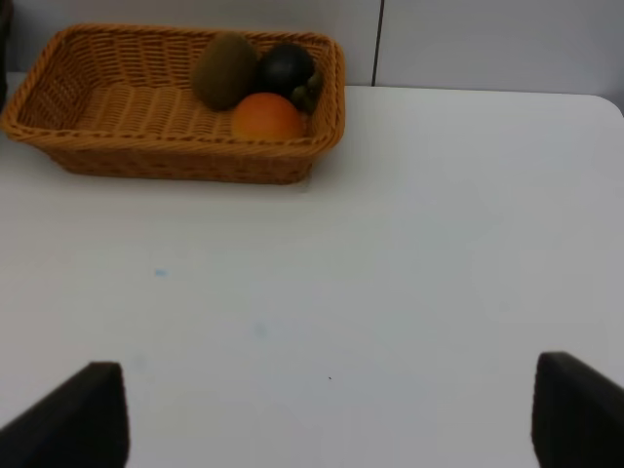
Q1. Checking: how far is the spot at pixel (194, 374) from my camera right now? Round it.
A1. Its depth is about 46 cm.

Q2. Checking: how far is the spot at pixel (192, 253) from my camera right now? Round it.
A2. Its depth is about 54 cm.

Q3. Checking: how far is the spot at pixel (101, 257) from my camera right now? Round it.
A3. Its depth is about 54 cm.

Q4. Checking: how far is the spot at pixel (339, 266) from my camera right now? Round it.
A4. Its depth is about 53 cm.

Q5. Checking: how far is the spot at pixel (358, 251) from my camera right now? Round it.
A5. Its depth is about 55 cm.

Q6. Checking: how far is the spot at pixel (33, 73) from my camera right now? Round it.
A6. Its depth is about 63 cm.

